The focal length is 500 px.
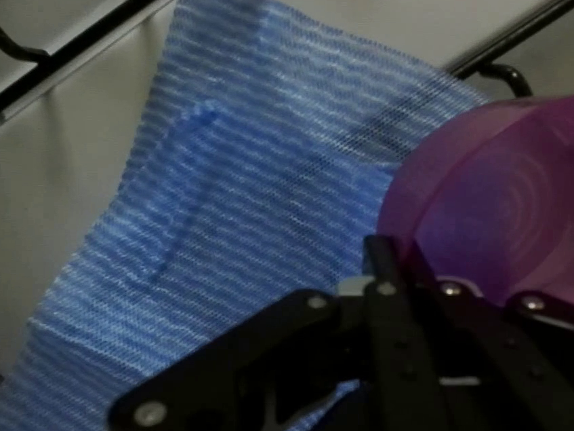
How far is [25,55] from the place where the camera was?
0.21 metres

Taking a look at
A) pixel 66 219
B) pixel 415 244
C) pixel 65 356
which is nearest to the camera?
pixel 415 244

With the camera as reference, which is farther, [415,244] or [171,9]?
[171,9]

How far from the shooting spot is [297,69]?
0.23m

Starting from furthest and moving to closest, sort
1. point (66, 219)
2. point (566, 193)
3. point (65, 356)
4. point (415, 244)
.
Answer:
point (66, 219) → point (65, 356) → point (566, 193) → point (415, 244)

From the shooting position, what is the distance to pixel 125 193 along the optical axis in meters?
0.23

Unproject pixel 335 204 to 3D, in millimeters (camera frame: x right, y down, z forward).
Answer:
(22, -5, 223)

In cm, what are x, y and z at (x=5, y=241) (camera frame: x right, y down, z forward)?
(-14.1, 1.3, 25.2)

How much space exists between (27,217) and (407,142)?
7.40 inches

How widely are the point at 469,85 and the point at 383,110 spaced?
51mm

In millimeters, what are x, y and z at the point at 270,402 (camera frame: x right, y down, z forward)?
(-4, 41, 109)

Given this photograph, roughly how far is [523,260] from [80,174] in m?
0.20

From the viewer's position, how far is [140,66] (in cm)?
23.3

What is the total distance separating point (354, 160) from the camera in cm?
22.3

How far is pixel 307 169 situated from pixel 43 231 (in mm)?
136

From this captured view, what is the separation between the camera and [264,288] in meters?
0.23

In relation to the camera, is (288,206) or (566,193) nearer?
(566,193)

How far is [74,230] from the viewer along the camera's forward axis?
9.88 inches

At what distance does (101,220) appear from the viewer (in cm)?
23.2

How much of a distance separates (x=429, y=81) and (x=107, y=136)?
153 mm

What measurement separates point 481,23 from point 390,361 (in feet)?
0.65

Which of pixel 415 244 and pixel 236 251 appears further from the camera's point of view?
pixel 236 251

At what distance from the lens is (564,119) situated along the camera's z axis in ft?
0.56
